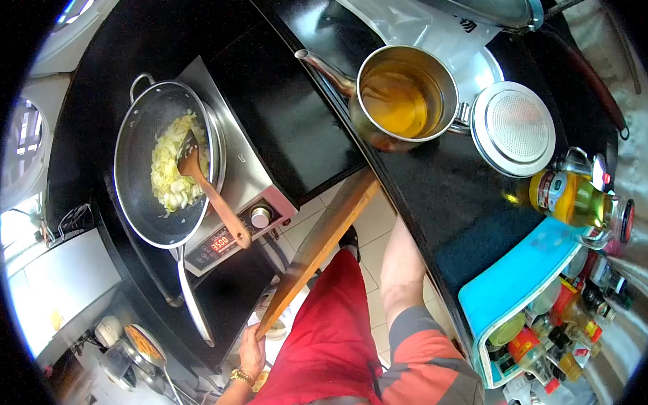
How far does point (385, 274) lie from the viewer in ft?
1.301

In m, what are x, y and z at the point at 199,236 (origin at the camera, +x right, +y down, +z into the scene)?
(-0.287, 0.076, 0.441)

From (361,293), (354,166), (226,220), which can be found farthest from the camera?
(361,293)

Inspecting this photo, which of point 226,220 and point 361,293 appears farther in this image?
point 361,293

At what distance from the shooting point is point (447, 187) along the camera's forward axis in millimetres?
315

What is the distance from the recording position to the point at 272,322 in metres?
0.466

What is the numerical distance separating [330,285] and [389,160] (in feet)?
1.932

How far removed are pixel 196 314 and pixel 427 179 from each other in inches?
18.71

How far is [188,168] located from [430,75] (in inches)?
15.56

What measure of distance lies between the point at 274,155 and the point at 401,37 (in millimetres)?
412

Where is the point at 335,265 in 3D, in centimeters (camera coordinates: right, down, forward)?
(4.7, 26.4, 89.0)

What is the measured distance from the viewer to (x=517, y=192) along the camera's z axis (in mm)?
302

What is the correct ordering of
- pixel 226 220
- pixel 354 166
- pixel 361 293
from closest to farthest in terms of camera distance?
pixel 226 220 → pixel 354 166 → pixel 361 293

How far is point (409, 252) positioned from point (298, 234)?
95.9 centimetres

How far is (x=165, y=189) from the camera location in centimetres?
39.3

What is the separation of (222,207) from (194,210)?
7.00 inches

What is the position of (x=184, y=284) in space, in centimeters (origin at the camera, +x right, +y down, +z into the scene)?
(-26.4, 14.9, 33.0)

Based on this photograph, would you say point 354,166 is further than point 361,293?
No

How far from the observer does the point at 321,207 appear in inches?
48.21

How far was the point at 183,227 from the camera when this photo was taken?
0.397 metres

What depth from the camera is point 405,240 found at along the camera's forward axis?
38.3 cm

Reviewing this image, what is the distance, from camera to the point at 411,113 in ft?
0.923
